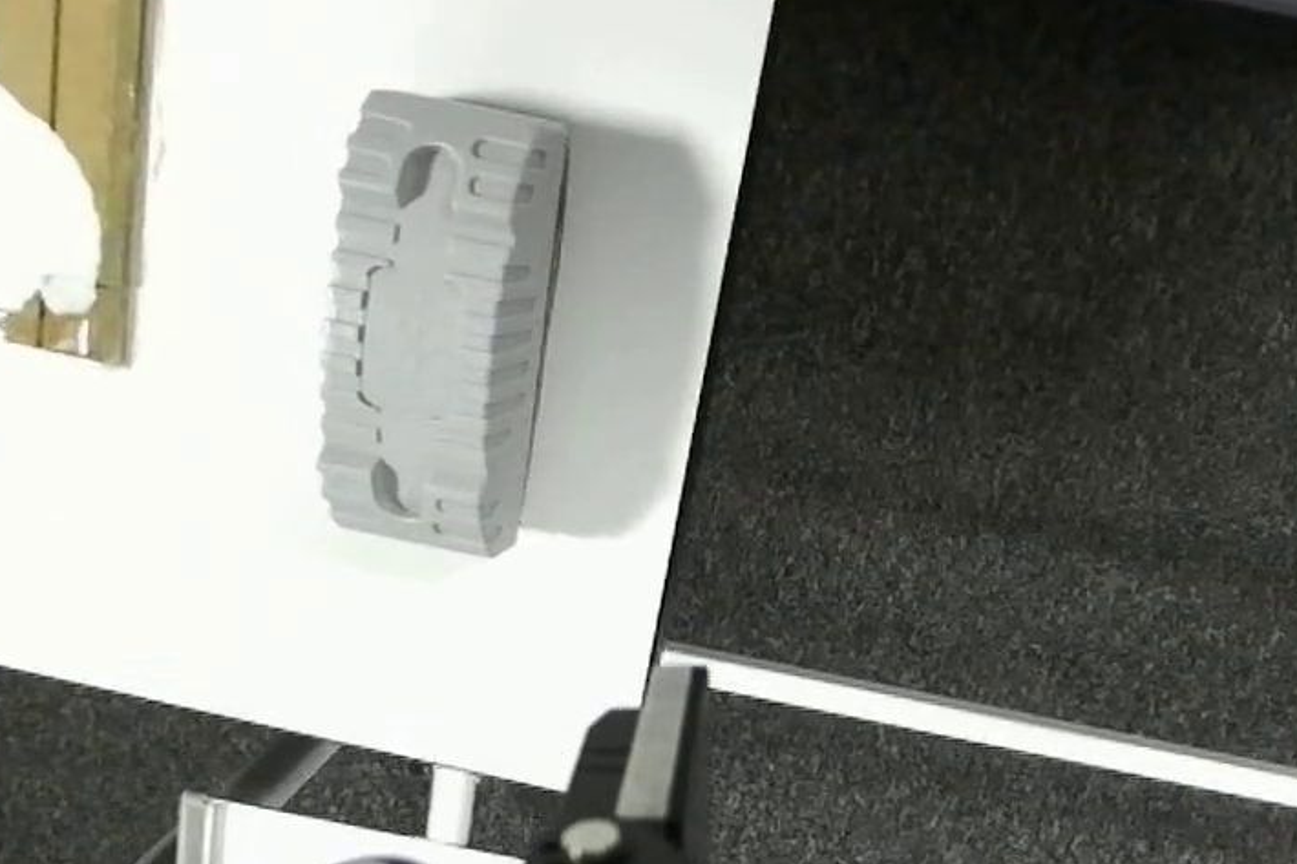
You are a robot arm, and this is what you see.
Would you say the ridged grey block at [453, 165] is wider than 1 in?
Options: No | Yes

Yes

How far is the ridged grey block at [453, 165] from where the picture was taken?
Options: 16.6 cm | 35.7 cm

35.7 cm

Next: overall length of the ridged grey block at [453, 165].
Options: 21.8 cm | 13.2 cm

13.2 cm

